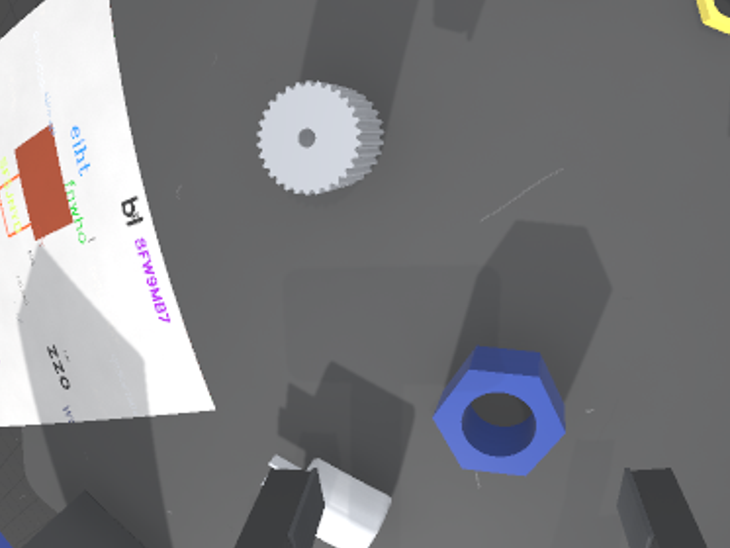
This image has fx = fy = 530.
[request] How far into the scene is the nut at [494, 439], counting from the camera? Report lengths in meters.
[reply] 0.177 m
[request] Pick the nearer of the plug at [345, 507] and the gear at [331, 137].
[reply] the gear
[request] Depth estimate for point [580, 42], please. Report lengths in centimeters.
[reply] 14.5 cm
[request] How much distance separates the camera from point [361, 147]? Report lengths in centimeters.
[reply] 15.8 cm
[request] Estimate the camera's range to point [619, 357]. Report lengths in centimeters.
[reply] 16.5 cm
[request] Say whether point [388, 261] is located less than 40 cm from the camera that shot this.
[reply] yes
